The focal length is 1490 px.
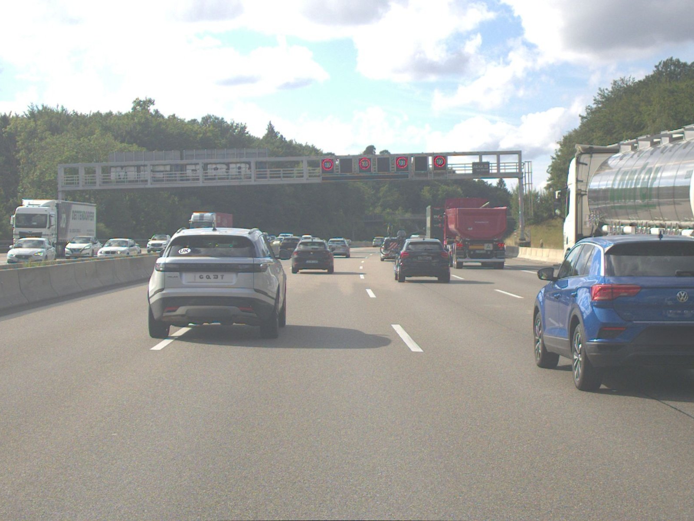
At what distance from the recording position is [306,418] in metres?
12.4

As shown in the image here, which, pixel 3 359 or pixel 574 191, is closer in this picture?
pixel 3 359

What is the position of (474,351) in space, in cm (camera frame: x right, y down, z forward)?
(171, 120, 1986)

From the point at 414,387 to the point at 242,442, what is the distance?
4463 mm

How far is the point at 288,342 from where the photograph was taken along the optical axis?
69.4ft

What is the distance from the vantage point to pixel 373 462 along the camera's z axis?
10.1 m

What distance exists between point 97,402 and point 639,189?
2000cm

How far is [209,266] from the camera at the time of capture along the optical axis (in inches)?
784

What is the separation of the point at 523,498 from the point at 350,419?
391 centimetres

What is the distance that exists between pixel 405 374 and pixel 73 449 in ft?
21.7

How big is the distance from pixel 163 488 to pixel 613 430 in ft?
16.3

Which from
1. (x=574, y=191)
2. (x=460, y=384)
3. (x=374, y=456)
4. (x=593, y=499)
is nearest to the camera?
(x=593, y=499)

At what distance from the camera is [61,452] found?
33.9ft

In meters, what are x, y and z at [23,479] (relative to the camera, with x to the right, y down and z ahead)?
(-2.02, 1.36, 9.25)

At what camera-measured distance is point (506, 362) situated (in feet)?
59.1

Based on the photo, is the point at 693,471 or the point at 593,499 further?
the point at 693,471

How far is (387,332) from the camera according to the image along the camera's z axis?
23.4m

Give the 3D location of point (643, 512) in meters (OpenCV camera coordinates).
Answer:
(1.66, 1.40, 8.33)

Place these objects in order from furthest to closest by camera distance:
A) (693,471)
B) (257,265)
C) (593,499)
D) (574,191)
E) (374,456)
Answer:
(574,191) → (257,265) → (374,456) → (693,471) → (593,499)

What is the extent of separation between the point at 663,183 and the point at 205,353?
12.9 m

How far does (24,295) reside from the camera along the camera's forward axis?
31.2m

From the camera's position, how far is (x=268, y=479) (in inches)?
369
